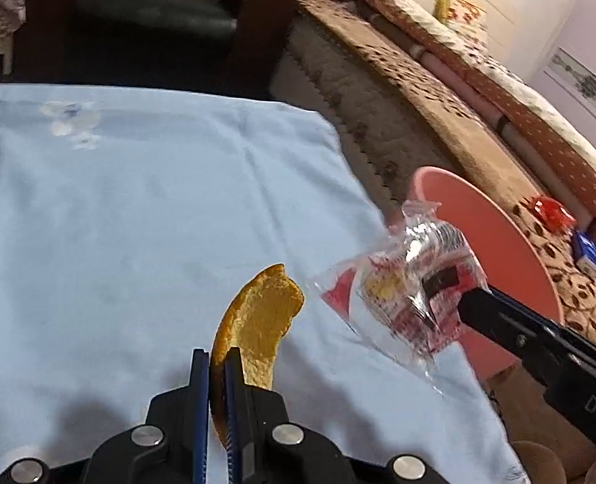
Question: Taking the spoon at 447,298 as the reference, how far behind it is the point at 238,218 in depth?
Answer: Not in view.

